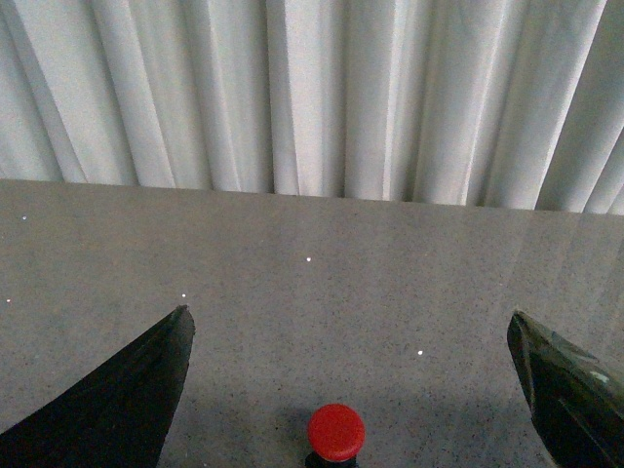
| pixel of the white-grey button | No white-grey button visible. |
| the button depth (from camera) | 0.251m. |
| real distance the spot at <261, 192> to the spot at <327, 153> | 0.155m. |
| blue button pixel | Not in frame. |
